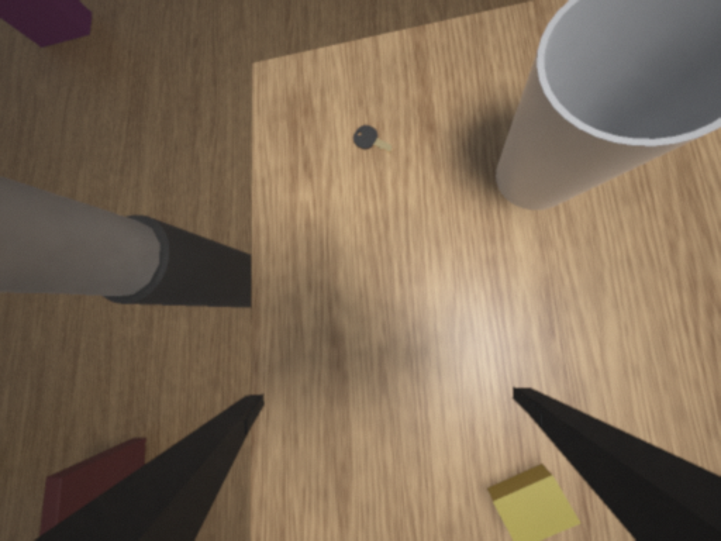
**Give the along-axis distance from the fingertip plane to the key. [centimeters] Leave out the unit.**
17.3

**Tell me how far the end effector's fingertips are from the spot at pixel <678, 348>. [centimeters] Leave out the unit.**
23.8

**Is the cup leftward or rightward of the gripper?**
right

